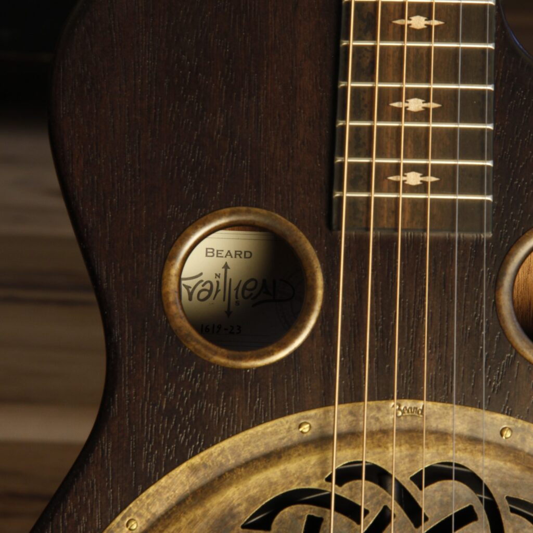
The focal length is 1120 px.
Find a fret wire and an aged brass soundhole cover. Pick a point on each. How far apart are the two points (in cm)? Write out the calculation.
Fret wire: at (415, 195), depth ≈ 38.4 cm
Aged brass soundhole cover: at (242, 287), depth ≈ 42.0 cm
Offset across the image ≈ 6.8 cm
Depth offset = 42.0 - 38.4 = 3.6 cm
Straight-line distance = √(offset across the image² + depth offset²) = √(6.8² + 3.6²) = 7.7 cm
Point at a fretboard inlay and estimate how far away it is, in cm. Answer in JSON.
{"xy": [418, 22], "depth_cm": 39.2}
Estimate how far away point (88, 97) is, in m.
0.391
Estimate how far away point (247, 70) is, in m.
0.390
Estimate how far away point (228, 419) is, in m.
0.376
